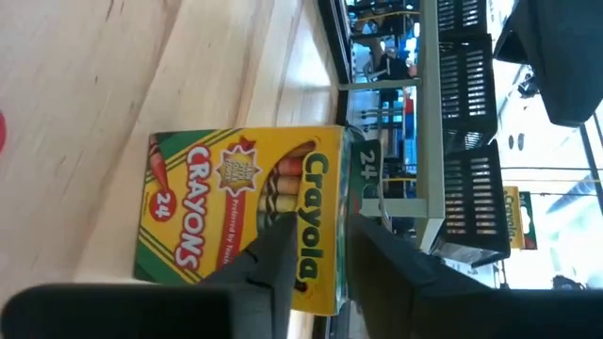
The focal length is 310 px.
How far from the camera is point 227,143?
0.136 meters

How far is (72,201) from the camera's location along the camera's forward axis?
115 mm

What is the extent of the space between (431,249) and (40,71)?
13.32 inches

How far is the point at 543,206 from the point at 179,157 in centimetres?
332.1

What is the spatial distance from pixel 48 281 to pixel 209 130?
0.082m

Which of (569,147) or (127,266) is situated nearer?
(127,266)

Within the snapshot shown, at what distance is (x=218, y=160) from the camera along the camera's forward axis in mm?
136

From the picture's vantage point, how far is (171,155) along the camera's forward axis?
0.145 metres

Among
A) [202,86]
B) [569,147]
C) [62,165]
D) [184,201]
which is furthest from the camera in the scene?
[569,147]

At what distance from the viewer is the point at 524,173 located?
2.713 m

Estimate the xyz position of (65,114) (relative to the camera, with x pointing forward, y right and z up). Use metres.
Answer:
(0.112, -0.087, 0.021)

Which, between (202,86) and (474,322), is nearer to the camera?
(474,322)

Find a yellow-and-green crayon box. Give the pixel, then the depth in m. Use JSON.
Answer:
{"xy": [244, 217], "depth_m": 0.127}

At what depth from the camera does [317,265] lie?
0.376ft

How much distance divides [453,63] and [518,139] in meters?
2.996

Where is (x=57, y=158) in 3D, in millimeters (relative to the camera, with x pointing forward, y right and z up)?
(110, -88, 5)

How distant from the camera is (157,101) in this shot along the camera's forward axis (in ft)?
0.511

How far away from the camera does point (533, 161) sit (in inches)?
105.07
